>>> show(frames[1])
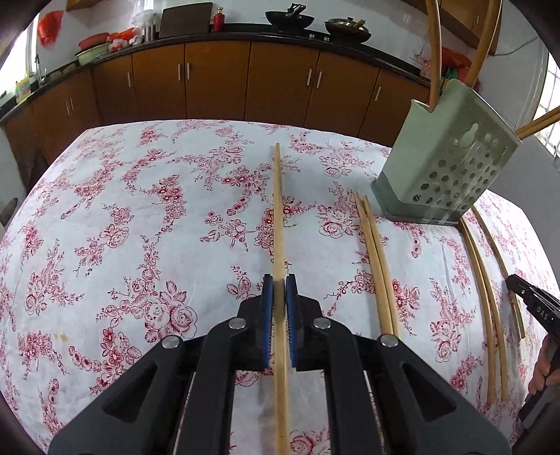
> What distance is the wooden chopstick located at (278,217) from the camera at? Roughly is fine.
16 cm
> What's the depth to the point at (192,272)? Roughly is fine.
13 cm
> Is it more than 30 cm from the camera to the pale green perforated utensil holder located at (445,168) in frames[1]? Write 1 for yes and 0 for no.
0
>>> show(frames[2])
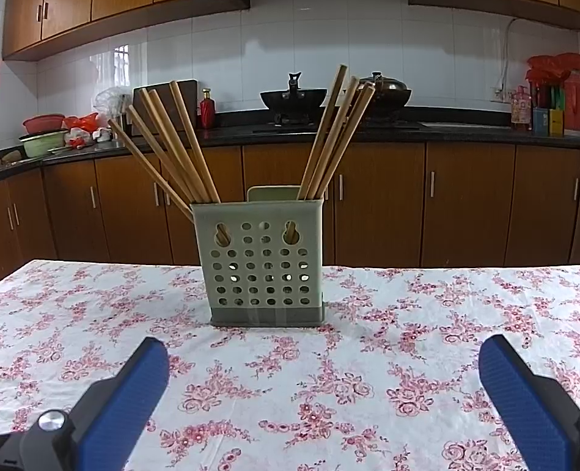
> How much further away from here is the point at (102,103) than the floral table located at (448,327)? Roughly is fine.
163 cm
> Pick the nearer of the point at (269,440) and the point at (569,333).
the point at (269,440)
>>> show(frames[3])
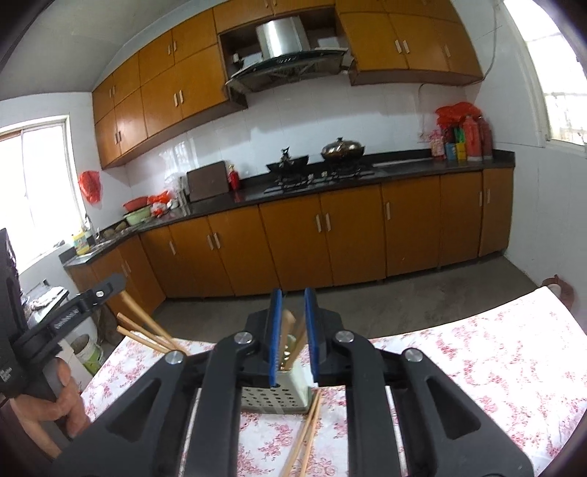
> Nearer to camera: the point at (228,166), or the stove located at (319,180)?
the stove located at (319,180)
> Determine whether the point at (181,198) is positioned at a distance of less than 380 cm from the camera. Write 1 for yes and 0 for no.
1
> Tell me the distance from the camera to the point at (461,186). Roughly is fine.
114 cm
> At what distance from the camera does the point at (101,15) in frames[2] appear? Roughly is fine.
158 cm
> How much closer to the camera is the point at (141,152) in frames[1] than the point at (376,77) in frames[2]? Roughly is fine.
138 cm
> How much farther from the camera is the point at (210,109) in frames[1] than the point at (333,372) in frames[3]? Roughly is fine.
108 cm
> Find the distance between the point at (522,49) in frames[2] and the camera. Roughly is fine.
168 cm
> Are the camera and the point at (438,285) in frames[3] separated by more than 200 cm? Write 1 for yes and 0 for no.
0
